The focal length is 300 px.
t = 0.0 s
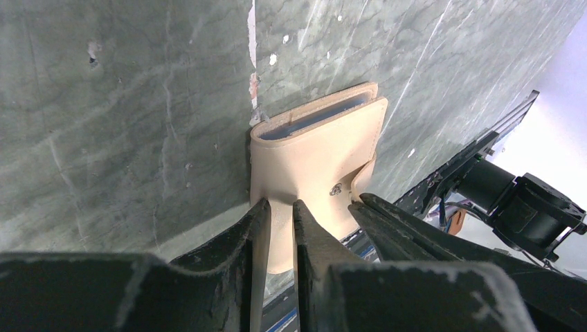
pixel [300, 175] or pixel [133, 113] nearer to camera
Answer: Pixel [133, 113].
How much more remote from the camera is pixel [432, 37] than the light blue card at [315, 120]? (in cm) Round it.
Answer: 4 cm.
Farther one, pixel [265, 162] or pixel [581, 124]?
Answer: Pixel [581, 124].
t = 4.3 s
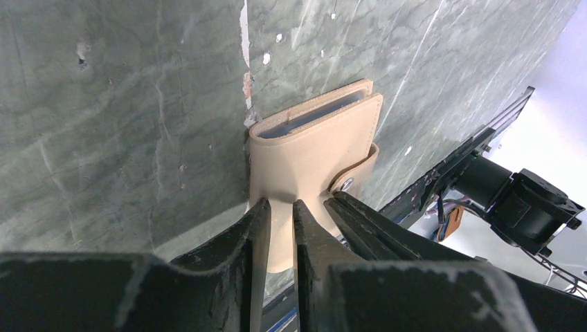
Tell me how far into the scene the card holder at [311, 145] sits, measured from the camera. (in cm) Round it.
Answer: 14 cm.
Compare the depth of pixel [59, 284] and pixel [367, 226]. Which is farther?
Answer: Pixel [367, 226].
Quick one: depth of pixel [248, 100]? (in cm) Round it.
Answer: 12 cm.
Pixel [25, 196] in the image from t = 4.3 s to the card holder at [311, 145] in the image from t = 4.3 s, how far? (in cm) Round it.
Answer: 10 cm.
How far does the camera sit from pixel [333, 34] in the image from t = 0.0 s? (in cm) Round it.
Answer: 13 cm.
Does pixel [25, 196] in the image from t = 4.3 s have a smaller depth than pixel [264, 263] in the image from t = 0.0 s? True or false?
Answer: True.
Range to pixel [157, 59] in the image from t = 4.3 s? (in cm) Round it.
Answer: 9 cm.
